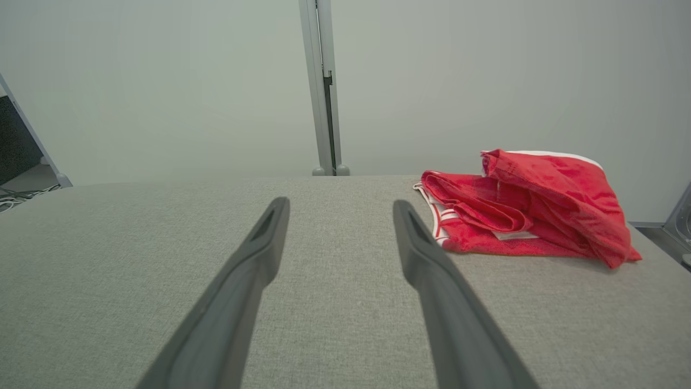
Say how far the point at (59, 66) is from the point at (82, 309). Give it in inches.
33.0

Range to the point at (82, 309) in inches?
9.8

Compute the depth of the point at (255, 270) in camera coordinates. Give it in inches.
2.9

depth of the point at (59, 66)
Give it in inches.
27.4

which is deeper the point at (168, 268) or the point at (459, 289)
point at (168, 268)

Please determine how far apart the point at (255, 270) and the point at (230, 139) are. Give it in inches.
29.6

